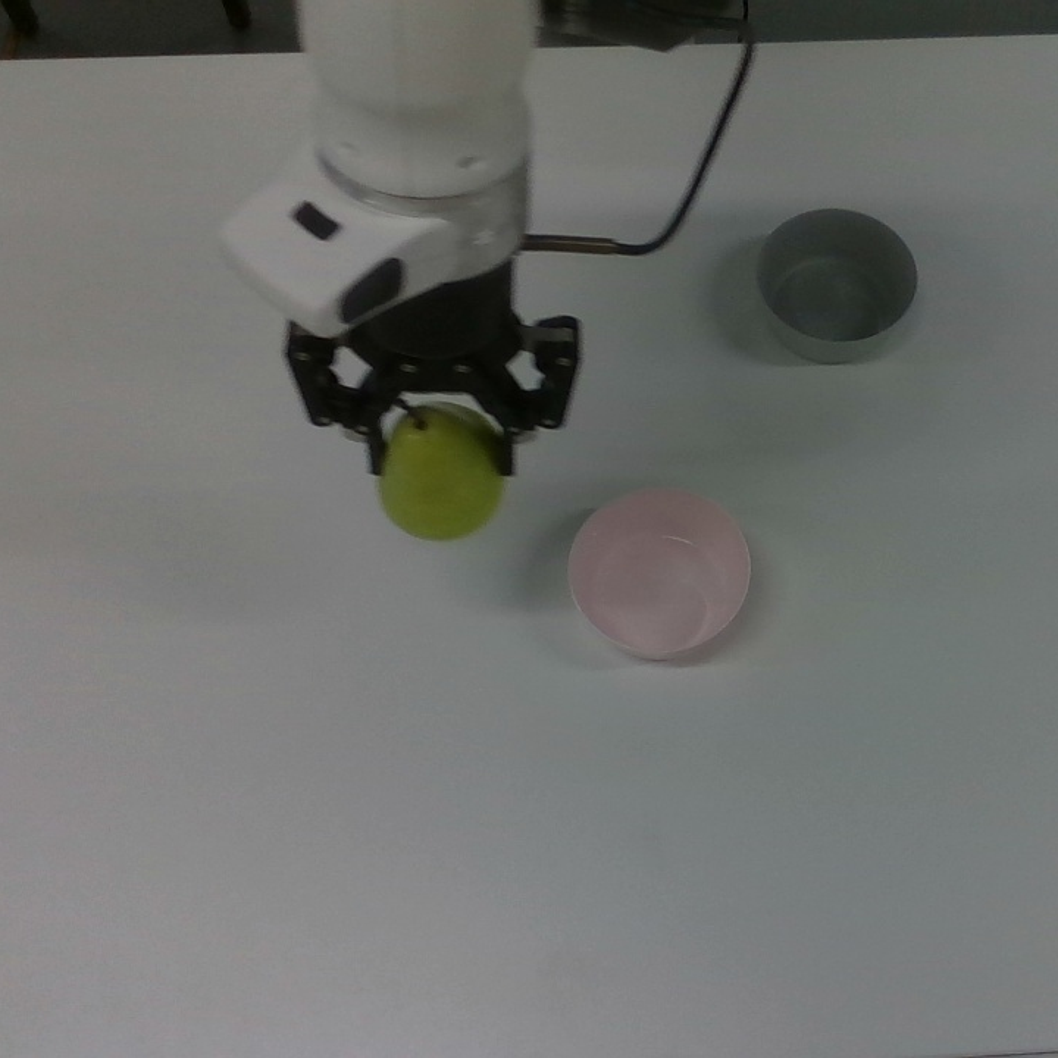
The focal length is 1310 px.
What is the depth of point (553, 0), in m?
0.541
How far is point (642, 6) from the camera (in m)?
0.538
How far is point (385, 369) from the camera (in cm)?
64.0
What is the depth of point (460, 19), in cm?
46.0
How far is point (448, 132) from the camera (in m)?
0.499
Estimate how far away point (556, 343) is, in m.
0.648
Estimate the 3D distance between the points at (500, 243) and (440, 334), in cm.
5.6
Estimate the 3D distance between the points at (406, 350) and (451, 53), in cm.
16.4
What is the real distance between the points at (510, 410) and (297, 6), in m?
0.242
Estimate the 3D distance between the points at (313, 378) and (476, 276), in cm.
11.8
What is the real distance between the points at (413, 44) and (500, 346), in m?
0.194
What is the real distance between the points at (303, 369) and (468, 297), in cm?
11.0
